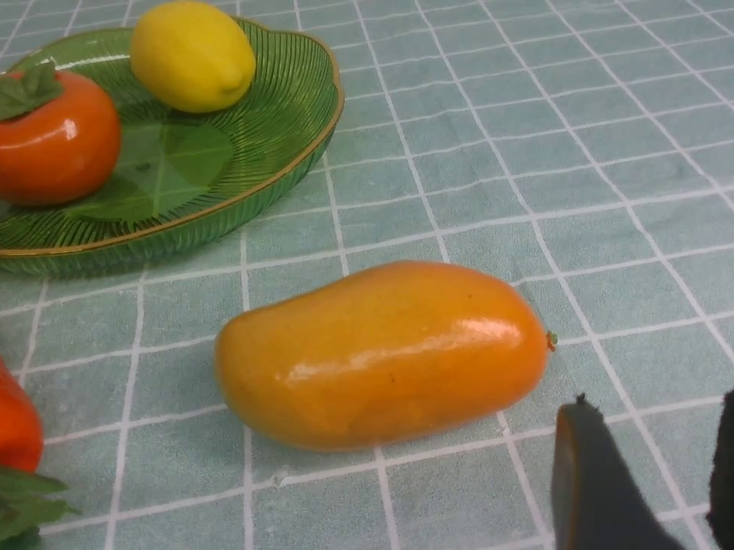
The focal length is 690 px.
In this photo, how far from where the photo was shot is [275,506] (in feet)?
0.787

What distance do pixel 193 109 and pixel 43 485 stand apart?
0.270 meters

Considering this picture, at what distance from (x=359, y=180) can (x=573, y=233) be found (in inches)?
4.77

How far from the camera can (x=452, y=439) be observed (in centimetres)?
25.2

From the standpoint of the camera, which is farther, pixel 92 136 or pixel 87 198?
pixel 87 198

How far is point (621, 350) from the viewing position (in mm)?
274

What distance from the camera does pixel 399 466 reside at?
0.246m

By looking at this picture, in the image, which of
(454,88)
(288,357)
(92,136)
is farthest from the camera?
(454,88)

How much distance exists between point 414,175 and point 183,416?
0.184 meters

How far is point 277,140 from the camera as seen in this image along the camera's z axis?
1.386 feet

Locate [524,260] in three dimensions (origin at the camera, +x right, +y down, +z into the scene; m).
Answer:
(0.073, -0.007, 0.321)

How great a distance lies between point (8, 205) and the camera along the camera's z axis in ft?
1.304

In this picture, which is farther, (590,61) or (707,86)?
(590,61)

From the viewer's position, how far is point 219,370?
243 millimetres

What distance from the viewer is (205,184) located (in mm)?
400

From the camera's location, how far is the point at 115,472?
0.259 metres

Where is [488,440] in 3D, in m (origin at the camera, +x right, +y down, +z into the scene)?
(0.044, 0.060, 0.249)

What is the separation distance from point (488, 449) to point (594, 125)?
0.233 meters

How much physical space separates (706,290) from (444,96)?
219 millimetres

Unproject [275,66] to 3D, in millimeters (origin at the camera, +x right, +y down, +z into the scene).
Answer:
(-59, -135, 454)

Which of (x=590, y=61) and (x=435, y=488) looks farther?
(x=590, y=61)

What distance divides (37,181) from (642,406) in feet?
1.018

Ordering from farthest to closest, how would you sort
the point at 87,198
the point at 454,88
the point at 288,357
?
the point at 454,88, the point at 87,198, the point at 288,357
